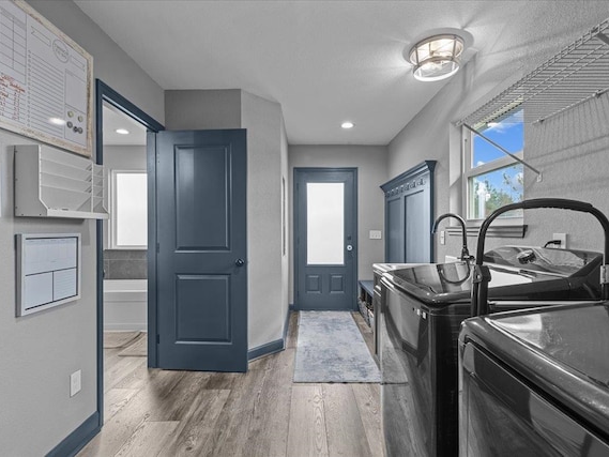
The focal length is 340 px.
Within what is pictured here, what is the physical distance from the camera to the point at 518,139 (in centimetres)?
201

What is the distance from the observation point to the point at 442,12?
1.87m

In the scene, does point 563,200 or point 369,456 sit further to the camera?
point 369,456

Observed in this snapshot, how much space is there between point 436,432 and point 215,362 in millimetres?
2355

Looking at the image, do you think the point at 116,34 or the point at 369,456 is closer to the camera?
the point at 369,456

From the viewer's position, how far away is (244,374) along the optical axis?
2.87 meters

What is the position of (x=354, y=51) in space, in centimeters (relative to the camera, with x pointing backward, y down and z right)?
(-233, -122, 35)

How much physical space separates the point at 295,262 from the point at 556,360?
472cm

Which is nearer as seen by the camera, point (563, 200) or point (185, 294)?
point (563, 200)

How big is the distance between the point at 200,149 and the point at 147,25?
40.0 inches

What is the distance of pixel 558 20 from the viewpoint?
1.54m

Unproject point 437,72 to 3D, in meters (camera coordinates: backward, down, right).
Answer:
(-2.26, -1.05, 0.89)

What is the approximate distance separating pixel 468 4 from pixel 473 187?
1.29 metres

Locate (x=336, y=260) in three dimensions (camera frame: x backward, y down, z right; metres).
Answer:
(-5.14, 0.49, 0.49)

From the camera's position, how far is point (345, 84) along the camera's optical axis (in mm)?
2869

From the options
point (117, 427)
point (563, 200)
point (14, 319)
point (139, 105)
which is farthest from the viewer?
point (139, 105)

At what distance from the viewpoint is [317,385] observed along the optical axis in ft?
8.64

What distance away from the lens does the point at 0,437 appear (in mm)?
1415

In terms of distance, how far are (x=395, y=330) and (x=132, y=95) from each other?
247cm

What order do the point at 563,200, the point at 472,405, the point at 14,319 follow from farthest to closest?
the point at 14,319 → the point at 563,200 → the point at 472,405

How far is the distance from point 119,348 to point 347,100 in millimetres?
3434

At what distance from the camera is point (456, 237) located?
8.67 feet

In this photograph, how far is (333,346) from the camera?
349cm
